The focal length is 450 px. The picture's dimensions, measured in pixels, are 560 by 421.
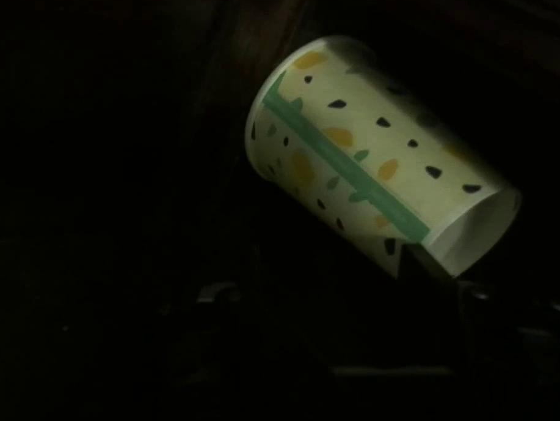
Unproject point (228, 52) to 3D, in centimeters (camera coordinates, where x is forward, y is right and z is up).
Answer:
(20.1, -2.3, 7.1)

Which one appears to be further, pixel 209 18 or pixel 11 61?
pixel 209 18

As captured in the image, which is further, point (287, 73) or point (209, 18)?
point (287, 73)

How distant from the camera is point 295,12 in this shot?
0.204 meters

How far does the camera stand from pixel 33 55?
0.160 meters

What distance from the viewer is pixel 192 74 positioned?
0.657 ft

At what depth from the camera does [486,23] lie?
148 mm

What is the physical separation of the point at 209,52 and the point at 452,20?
0.099 metres

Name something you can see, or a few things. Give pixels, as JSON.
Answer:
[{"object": "patterned paper cup", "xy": [366, 149]}]

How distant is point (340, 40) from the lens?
0.701 ft

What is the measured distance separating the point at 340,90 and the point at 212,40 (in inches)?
2.37

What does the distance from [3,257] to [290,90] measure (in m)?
0.159

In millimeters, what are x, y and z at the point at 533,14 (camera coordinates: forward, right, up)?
(137, 74, 57)

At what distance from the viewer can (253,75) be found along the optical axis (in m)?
0.214

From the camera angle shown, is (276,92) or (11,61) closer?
(11,61)

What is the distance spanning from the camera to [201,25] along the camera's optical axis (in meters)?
0.187

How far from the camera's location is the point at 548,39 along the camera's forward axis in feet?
0.446
